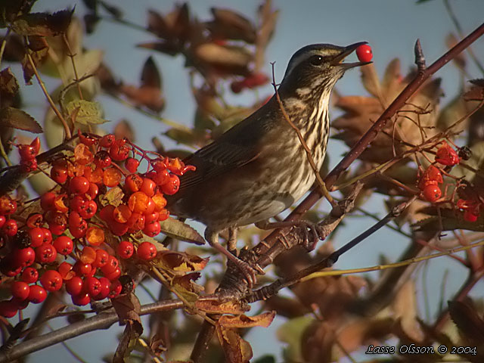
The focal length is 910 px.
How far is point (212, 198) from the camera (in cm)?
56.3
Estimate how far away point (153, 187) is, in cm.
40.1
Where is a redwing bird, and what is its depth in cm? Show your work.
Location: (265, 153)
Edges: (206, 237), (362, 41)
Apparent span = √((362 − 206)² + (237 − 41)²) = 251 px
Real span ≈ 15.5 cm
Distance from the camera = focal length × real span / apparent span = 910 × 15.5 / 251 = 56.2 cm
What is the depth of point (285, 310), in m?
0.506
